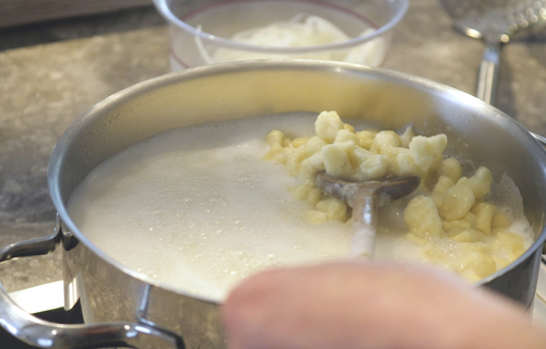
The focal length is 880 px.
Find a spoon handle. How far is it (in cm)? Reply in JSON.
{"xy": [488, 73], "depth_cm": 60.6}
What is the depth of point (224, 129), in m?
0.45
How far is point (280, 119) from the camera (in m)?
0.46
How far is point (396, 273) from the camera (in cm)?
24.4
